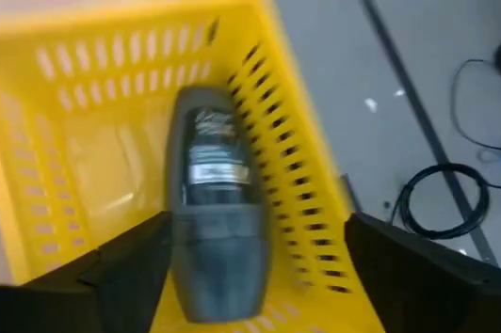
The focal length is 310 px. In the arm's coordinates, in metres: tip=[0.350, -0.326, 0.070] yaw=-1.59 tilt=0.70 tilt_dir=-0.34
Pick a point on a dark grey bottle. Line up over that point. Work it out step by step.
Dark grey bottle: at (212, 188)
Going straight down, the gripper lands at: (249, 226)
Error right in the image: about -0.015 m
Error up in the image: about 0.014 m
Image right, in the arm's axes = (cos(yaw), sin(yaw)) = (cos(-1.59), sin(-1.59)) = (-0.019, -1.000)
Image up, in the arm's axes = (-sin(yaw), cos(yaw)) = (1.000, -0.019)
Move = error right * image right + error up * image up = -0.015 * (-0.019, -1.000) + 0.014 * (1.000, -0.019) = (0.014, 0.015) m
Goal = tip + move = (0.350, -0.326) + (0.014, 0.015) = (0.364, -0.311) m
Distance to move = sqrt(0.014^2 + 0.015^2) = 0.021 m
Lined up already (within 0.02 m)? 0.021 >= 0.02, so no
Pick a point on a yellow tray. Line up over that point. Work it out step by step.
Yellow tray: at (38, 132)
Going straight down, the gripper lands at: (249, 226)
Error right in the image: about -0.083 m
Error up in the image: about 0.035 m
Image right, in the arm's axes = (cos(yaw), sin(yaw)) = (cos(-1.59), sin(-1.59)) = (-0.019, -1.000)
Image up, in the arm's axes = (-sin(yaw), cos(yaw)) = (1.000, -0.019)
Move = error right * image right + error up * image up = -0.083 * (-0.019, -1.000) + 0.035 * (1.000, -0.019) = (0.037, 0.082) m
Goal = tip + move = (0.350, -0.326) + (0.037, 0.082) = (0.387, -0.244) m
Distance to move = sqrt(0.037^2 + 0.082^2) = 0.090 m
Lined up already (within 0.02 m)? 0.090 >= 0.02, so no
